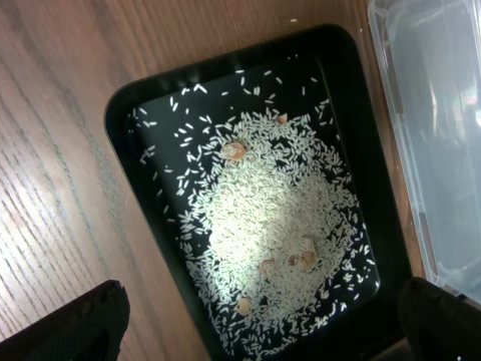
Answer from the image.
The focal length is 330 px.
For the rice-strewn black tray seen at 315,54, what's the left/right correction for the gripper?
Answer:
right 1.8 inches
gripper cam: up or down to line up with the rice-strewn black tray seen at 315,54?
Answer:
up
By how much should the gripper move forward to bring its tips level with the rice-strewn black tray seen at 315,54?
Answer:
8.8 inches
